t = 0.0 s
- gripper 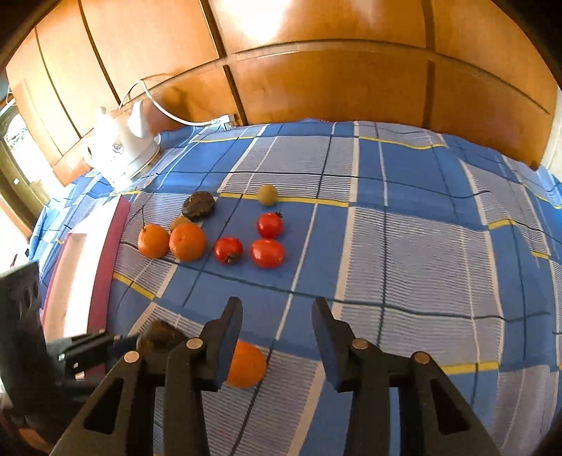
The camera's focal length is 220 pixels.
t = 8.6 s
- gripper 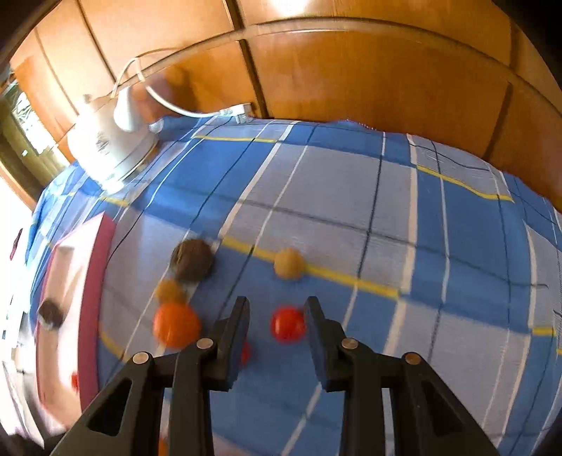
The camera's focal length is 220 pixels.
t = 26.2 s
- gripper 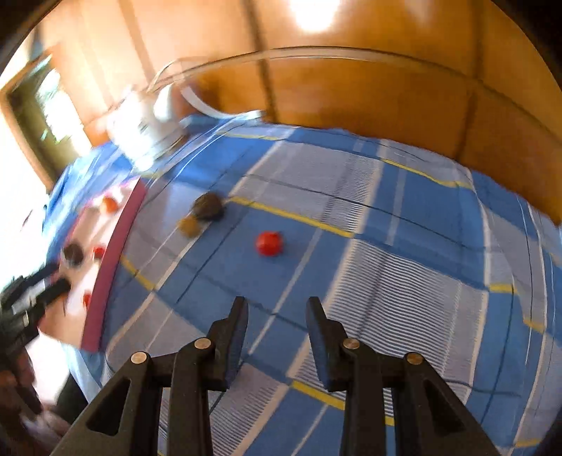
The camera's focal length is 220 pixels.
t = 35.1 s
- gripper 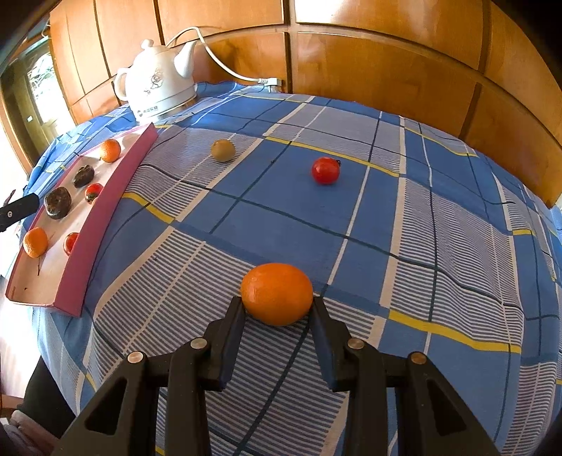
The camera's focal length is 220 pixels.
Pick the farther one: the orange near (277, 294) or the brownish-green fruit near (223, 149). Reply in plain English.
Comparing how far the orange near (277, 294) and the brownish-green fruit near (223, 149) are from the camera, the farther is the brownish-green fruit.
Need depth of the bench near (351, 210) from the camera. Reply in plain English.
Seen from the camera, the bench near (351, 210) lies at a depth of 17.3 centimeters.
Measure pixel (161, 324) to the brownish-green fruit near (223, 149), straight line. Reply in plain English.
The distance separating pixel (161, 324) and the brownish-green fruit near (223, 149) is roughly 17.4 centimeters.
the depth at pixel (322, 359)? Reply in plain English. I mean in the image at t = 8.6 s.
The distance from the camera to pixel (322, 359) is 7.3 centimeters.
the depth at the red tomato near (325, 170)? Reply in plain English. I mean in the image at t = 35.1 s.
From where the picture was taken, the red tomato near (325, 170) is about 18.0 centimeters away.
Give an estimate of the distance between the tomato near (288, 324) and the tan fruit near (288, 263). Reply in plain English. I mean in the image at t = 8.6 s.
Measured in 3D, the distance from the tomato near (288, 324) to the tan fruit near (288, 263) is 4.6 centimeters.
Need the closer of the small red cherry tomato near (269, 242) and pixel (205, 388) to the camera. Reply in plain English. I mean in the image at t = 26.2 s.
In the depth comparison of the small red cherry tomato near (269, 242) and pixel (205, 388), the closer one is pixel (205, 388).
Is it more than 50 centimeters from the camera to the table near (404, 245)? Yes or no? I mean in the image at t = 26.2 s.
No
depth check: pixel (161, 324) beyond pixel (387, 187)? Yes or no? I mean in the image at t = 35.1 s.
No
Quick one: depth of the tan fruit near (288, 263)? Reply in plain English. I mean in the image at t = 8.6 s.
Along the camera's viewing axis, the tan fruit near (288, 263) is 16.2 centimeters out.
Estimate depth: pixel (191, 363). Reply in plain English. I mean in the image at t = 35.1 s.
Looking through the camera, pixel (191, 363) is about 6.4 centimeters away.
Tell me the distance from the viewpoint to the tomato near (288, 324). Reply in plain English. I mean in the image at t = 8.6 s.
The z-distance from the camera to the tomato near (288, 324) is 13.7 centimeters.
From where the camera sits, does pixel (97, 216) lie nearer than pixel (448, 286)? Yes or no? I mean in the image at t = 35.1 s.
No
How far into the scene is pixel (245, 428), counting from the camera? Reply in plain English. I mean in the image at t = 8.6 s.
From where the picture was taken, pixel (245, 428) is about 11.7 centimeters away.
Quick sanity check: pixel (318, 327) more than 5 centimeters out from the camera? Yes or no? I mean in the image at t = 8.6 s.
Yes
